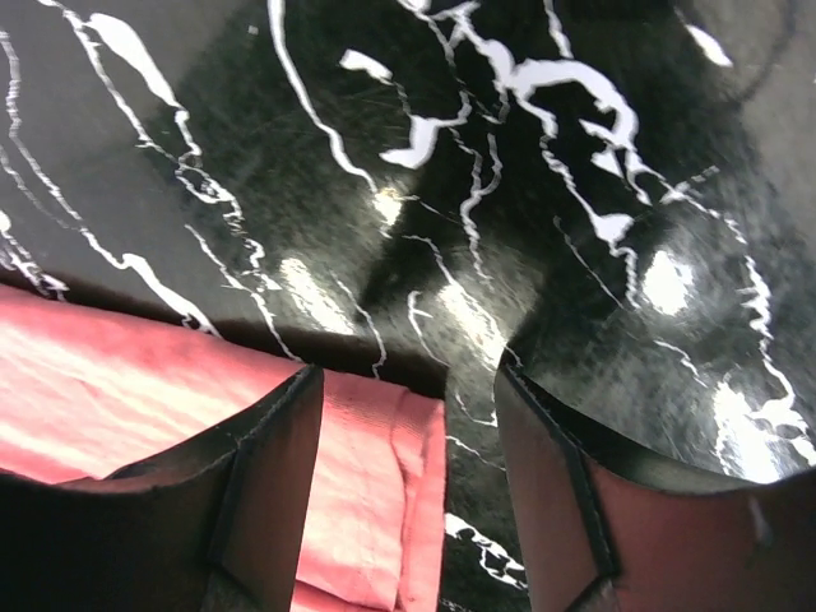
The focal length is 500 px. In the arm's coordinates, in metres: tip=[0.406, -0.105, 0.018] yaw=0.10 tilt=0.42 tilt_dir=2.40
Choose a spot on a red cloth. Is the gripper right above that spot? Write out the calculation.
Red cloth: pixel (103, 389)
Going straight down, the gripper lands at: (416, 357)
Gap right in the picture ≈ -0.132 m
Gap up in the picture ≈ -0.039 m
Picture right, in the arm's axes = (cos(yaw), sin(yaw)) = (cos(0.10), sin(0.10)) = (0.995, 0.100)
Picture up, in the arm's axes = (-sin(yaw), cos(yaw)) = (-0.100, 0.995)
Move = gap right × picture right + gap up × picture up = -0.132 × (0.995, 0.100) + (-0.039) × (-0.100, 0.995) = (-0.127, -0.052) m
New position = tip + move = (0.406, -0.105) + (-0.127, -0.052) = (0.279, -0.157) m
Length of the move = √((-0.127)² + (-0.052)²) = 0.137 m
Lined up (within 0.02 m)? 0.137 ≥ 0.02, so no
